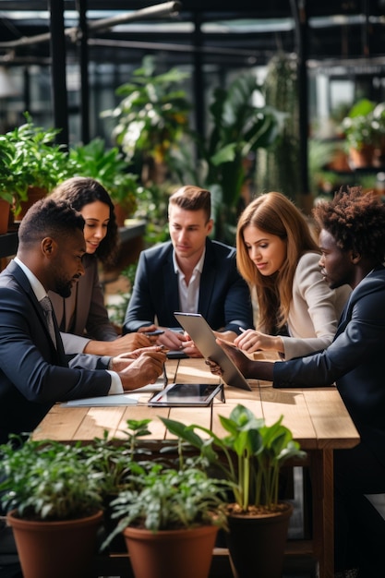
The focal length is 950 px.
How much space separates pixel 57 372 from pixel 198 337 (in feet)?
1.83

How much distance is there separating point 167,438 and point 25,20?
674 centimetres

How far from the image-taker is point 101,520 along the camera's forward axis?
225 centimetres

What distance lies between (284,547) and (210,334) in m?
0.80

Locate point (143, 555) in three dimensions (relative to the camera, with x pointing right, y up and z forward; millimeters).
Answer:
(-112, -609, 2162)

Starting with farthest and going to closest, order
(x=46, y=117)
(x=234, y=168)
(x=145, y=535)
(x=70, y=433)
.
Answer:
(x=46, y=117) → (x=234, y=168) → (x=70, y=433) → (x=145, y=535)

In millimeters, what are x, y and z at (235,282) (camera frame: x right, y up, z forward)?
(203, 28, 4434)

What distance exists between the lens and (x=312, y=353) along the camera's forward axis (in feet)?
11.5

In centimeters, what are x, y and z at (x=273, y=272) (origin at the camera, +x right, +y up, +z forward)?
(34, 7, 398)

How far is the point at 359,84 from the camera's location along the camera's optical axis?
1256 cm

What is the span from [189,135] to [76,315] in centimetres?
396

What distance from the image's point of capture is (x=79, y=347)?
3877mm

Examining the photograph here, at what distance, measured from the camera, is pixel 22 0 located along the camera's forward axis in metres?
7.48

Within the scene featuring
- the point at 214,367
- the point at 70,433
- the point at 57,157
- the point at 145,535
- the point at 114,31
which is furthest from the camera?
the point at 114,31

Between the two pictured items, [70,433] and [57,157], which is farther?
[57,157]

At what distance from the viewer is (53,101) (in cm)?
499

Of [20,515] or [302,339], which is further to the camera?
[302,339]

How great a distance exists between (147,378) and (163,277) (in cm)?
142

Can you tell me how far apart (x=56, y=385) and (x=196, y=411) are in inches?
16.8

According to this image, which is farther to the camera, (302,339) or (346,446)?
(302,339)

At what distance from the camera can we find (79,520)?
7.18ft

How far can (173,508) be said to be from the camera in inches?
84.7

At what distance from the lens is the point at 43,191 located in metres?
4.16
